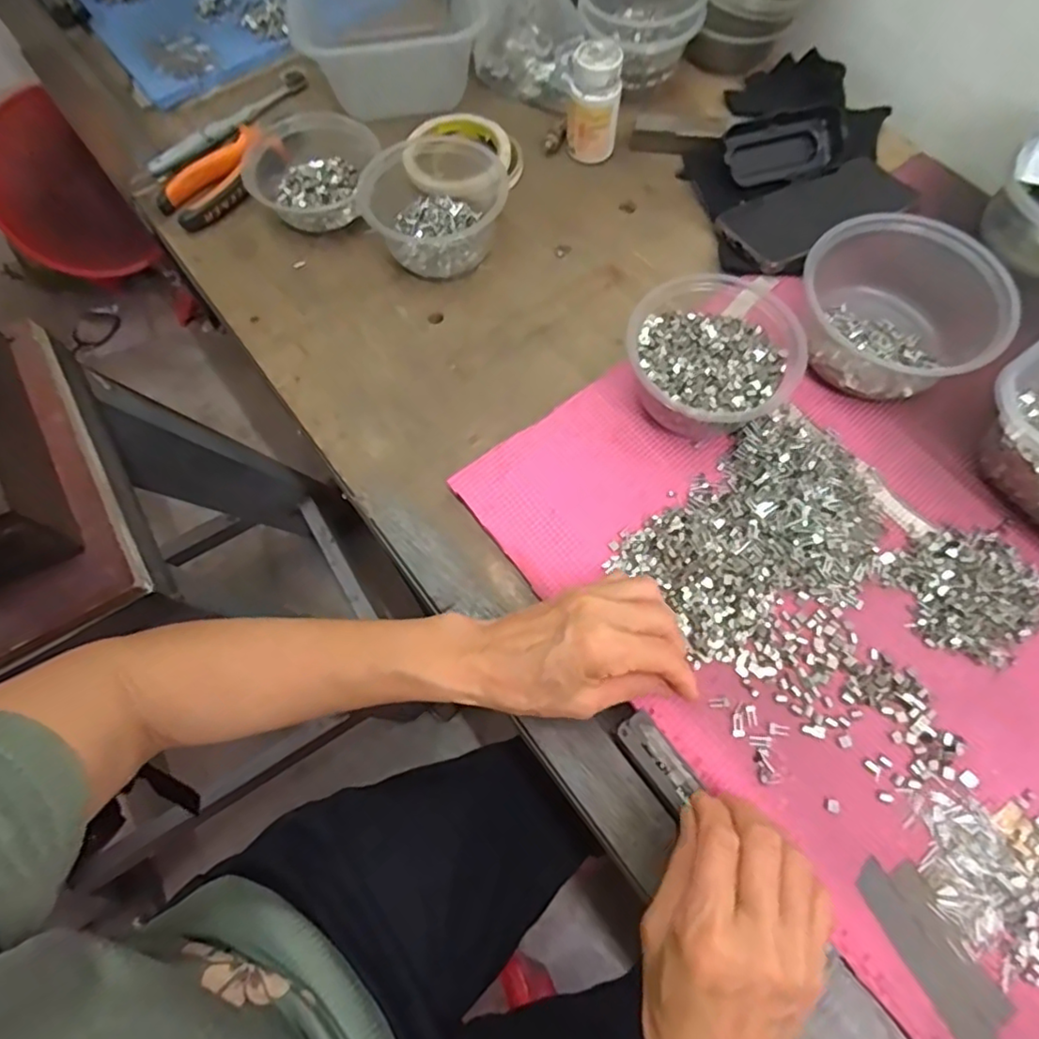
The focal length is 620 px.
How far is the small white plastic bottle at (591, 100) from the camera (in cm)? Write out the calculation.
Opposite edges: (597, 37), (592, 164)
True span ≈ 11.1 cm
Apparent span = √((597 - 592)² + (164 - 37)²) = 127 px
Distance from the camera = focal length · true span / apparent span = 620 · 11.1 / 127 = 54.2 cm
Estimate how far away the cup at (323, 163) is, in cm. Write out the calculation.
Opposite edges: (248, 151), (379, 151)
True span ≈ 11.4 cm
Apparent span = 379 - 248 = 131 px
Distance from the camera = focal length · true span / apparent span = 620 · 11.4 / 131 = 54.0 cm
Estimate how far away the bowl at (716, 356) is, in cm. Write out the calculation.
Opposite edges: (626, 354), (808, 354)
True span ≈ 12.8 cm
Apparent span = 808 - 626 = 182 px
Distance from the camera = focal length · true span / apparent span = 620 · 12.8 / 182 = 43.6 cm
